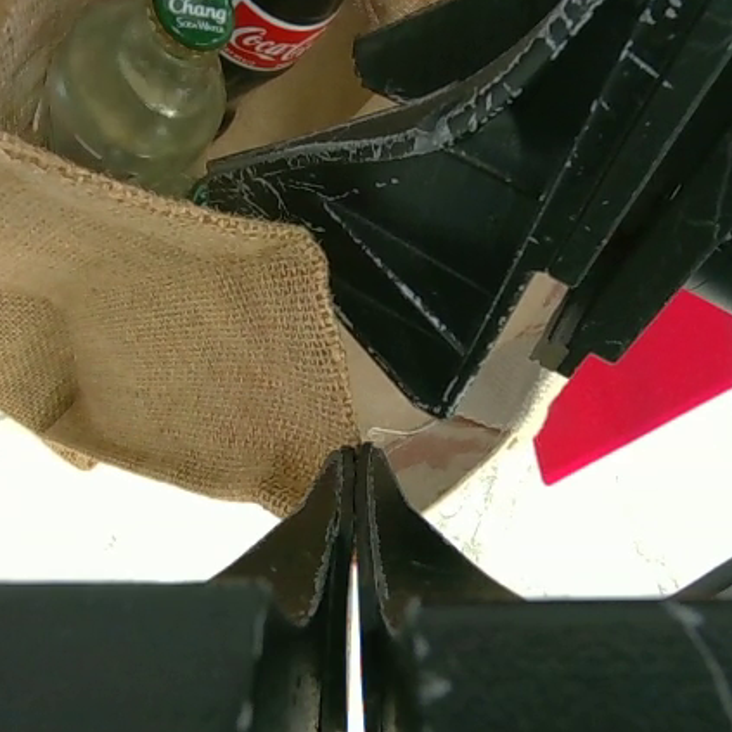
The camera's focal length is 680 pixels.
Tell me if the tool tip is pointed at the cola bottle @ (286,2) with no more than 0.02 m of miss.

no

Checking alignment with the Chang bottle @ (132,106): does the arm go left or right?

Left!

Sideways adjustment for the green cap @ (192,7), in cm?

5.1 cm to the left.

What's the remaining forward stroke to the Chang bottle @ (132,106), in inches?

That'd be 5.7 in.

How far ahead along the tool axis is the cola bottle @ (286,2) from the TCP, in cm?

Roughly 18.2 cm.

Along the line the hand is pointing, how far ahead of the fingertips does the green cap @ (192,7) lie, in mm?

142 mm more.

